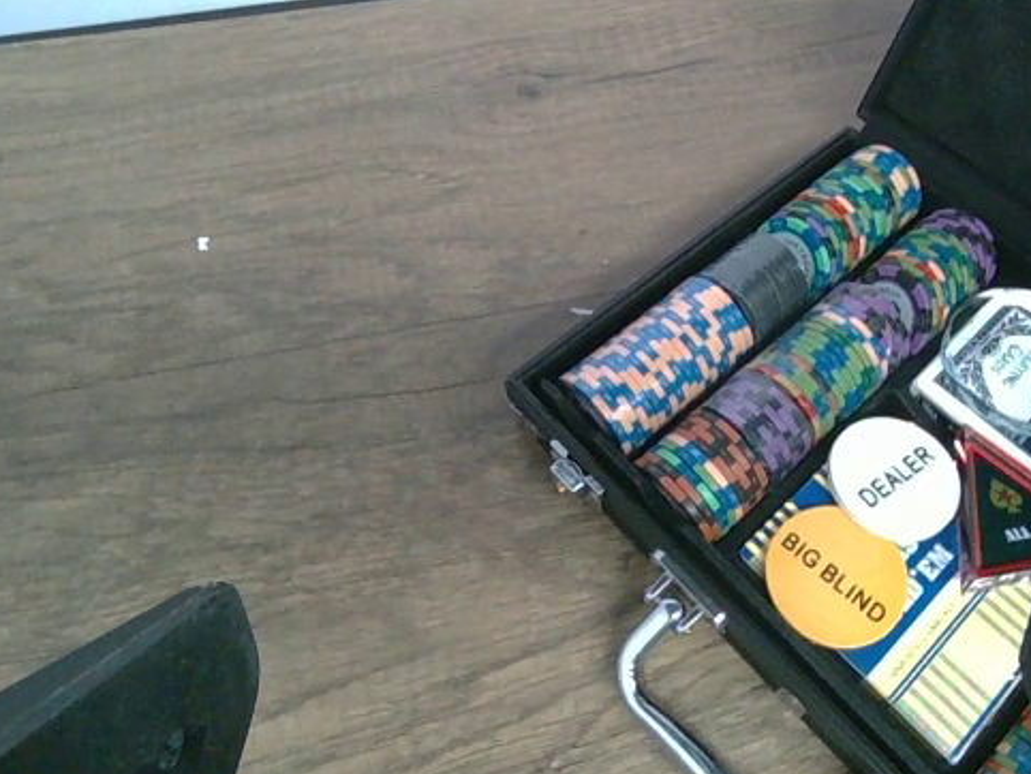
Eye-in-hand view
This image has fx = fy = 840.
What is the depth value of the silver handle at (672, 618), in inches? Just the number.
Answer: 11.5
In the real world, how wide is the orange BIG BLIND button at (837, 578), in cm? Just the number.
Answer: 4.6
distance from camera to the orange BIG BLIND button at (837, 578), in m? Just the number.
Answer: 0.276
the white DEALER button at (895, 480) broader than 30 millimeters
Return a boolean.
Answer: true
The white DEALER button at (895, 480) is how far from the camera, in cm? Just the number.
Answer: 29.2
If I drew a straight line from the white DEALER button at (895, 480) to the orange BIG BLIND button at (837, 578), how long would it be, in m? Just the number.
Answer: 0.042
